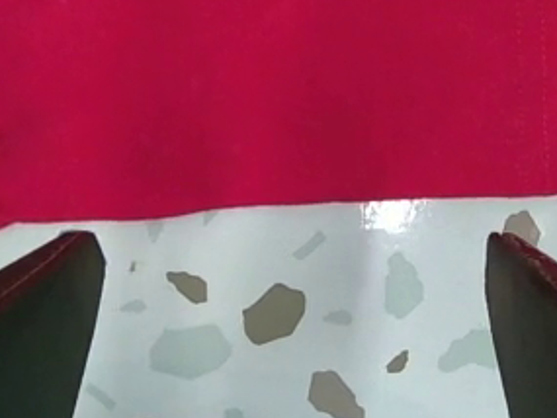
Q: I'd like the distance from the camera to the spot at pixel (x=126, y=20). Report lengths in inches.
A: Close to 7.6 in.
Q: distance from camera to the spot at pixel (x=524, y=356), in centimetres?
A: Around 12.0 cm.
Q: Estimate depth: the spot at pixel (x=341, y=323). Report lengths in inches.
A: 9.0 in or so.
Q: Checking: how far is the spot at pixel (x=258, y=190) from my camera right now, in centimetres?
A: 21.2 cm.
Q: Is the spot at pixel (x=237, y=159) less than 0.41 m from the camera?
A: Yes
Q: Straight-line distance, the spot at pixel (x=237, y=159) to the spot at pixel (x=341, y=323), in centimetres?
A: roughly 5.9 cm
